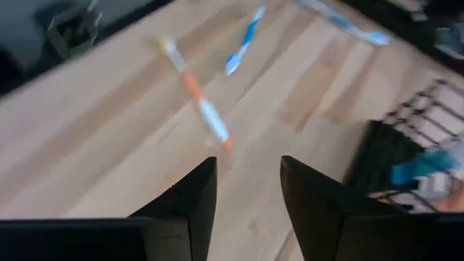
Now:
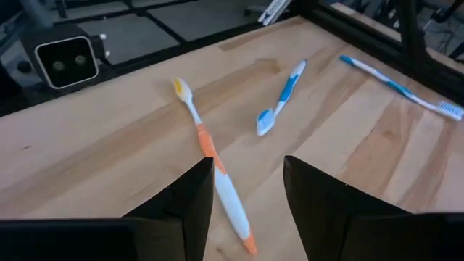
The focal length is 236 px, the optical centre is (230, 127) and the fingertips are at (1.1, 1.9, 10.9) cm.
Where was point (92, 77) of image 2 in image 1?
[90, 39]
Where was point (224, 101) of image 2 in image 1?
[199, 49]
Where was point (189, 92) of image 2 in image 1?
[171, 45]
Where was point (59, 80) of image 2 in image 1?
[66, 47]
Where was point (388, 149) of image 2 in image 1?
[325, 75]
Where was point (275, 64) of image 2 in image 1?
[238, 10]
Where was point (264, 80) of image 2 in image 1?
[230, 26]
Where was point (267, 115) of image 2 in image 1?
[232, 59]
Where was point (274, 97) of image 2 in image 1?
[238, 41]
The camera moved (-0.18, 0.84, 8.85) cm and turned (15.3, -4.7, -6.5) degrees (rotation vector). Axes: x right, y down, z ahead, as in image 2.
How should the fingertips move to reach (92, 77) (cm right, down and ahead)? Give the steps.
In image 1: (90, 39)
Lens distortion: small
With the camera's turn undone = (90, 39) rotated by (-15.3, 4.7, 6.5) degrees = (129, 95)
Disparity in x = 129 - 92 = 37 px
Pixels from centre = 129 - 230 = -101 px
Depth = (focal length * move right - pixels from centre * move ahead) / disparity = (236 * (-0.18) - (-101) * 8.85) / 37 = (-42.48 - (-893.85)) / 37 = 851.37 / 37 = 23.0 cm
Right of the camera ≈ -13.6 cm
Down from the camera ≈ -5.0 cm
From the fingertips = (right, down, depth) - fingertips = (-13.6, -5.0, 23.0) - (1.1, 1.9, 10.9) = (-14.7, -6.9, 12.1) cm
Between the fingers? no
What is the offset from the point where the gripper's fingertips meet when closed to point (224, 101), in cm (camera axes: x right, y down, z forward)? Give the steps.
In image 1: (199, 49)
Lens distortion: small
With the camera's turn undone = (199, 49) rotated by (-15.3, 4.7, 6.5) degrees = (225, 113)
Disparity in y = 113 - 101 = 12 px
Pixels from centre = 113 - 127 = -14 px
Depth = (focal length * move down - pixels from centre * move ahead) / disparity = (236 * 0.84 - (-14) * 8.85) / 12 = (198.24 - (-123.9)) / 12 = 322.14 / 12 = 26.8 cm
Right of the camera = (x - centre x) * depth / focal length = (224 - 230) * 26.8 / 236 = -0.7 cm
Down from the camera = (y - centre y) * depth / focal length = (101 - 127) * 26.8 / 236 = -3.0 cm
From the fingertips = (right, down, depth) - fingertips = (-0.7, -3.0, 26.8) - (1.1, 1.9, 10.9) = (-1.8, -4.9, 15.9) cm
Between the fingers? no
